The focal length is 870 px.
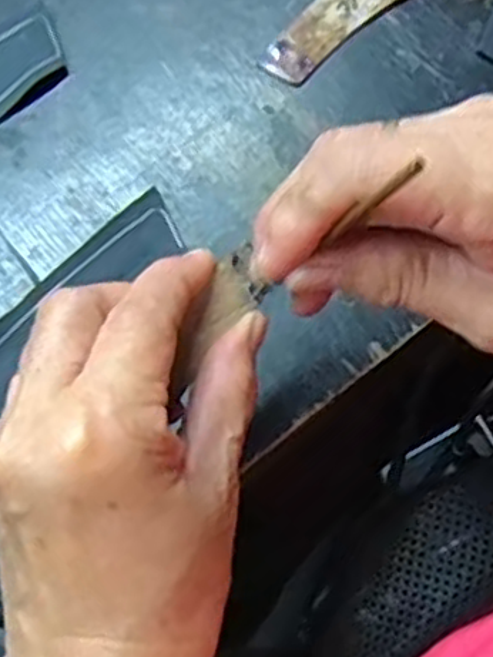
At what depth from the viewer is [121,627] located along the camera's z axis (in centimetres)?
21.9

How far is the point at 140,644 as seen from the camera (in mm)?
219

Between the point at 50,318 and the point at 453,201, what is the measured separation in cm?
11.3

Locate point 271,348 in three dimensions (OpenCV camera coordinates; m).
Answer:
(0.010, 0.008, 0.343)

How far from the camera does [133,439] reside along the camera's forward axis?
21.7cm

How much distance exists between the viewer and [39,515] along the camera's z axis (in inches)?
8.60

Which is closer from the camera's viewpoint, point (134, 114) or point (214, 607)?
point (214, 607)

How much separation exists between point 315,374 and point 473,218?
0.459ft

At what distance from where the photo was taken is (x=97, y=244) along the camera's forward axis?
1.142ft

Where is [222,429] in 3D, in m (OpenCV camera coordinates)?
(-0.007, 0.029, 0.253)

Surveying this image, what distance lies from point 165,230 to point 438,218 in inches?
6.29

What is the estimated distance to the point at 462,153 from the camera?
211 mm

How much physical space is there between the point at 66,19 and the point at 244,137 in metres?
0.094

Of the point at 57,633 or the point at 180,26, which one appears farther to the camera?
the point at 180,26

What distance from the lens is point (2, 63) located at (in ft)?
1.218

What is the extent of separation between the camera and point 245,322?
0.272 metres

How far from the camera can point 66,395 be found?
22.4 cm

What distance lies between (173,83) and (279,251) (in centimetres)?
16.6

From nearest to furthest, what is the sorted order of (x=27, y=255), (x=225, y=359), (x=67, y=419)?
(x=67, y=419), (x=225, y=359), (x=27, y=255)

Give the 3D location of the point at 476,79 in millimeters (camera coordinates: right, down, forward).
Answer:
(96, -104, 368)

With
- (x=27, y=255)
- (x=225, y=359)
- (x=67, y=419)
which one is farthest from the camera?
(x=27, y=255)

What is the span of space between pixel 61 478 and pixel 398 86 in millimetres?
234
